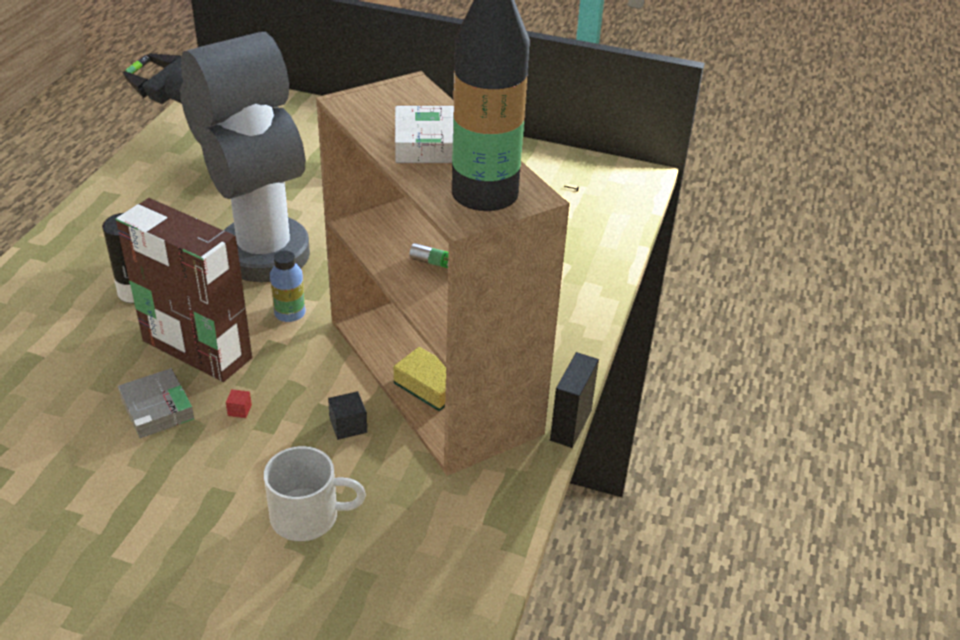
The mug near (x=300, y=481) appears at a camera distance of 136 centimetres.
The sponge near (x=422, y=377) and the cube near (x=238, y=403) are 25 centimetres apart.
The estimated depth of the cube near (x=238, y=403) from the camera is 145 centimetres.
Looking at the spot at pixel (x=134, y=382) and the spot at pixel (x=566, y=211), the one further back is the spot at pixel (x=134, y=382).
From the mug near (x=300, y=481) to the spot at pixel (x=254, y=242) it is 46 centimetres.
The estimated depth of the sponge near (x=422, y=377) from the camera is 147 centimetres.
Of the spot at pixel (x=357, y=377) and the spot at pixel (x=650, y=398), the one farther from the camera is the spot at pixel (x=650, y=398).
